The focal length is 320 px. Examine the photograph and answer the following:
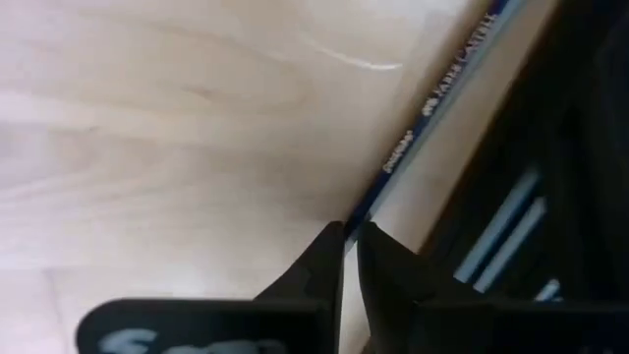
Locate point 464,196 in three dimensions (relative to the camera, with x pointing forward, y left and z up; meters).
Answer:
(0.112, -0.052, -0.006)

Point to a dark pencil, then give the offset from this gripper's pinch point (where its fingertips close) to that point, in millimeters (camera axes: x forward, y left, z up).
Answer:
[431, 101], offset (-21, -22, 40)

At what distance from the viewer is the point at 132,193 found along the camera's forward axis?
8.8 cm

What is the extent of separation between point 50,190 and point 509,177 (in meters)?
0.136

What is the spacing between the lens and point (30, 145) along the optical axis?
0.076 m

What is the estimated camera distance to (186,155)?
0.085 m

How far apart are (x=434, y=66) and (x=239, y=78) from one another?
1.98 inches

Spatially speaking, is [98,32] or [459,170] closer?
[98,32]

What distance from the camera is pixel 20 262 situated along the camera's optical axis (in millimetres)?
93

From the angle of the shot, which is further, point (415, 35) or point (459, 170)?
point (459, 170)

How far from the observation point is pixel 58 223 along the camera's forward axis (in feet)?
0.290

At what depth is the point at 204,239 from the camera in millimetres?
102

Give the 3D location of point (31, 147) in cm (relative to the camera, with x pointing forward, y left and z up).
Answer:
(7.6, 6.8, 0.8)

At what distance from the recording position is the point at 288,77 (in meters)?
0.079

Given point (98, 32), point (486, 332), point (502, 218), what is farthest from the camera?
point (502, 218)

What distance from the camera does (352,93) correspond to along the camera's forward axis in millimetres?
84

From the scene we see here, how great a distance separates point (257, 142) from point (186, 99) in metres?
0.021

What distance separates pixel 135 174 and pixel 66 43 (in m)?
0.033
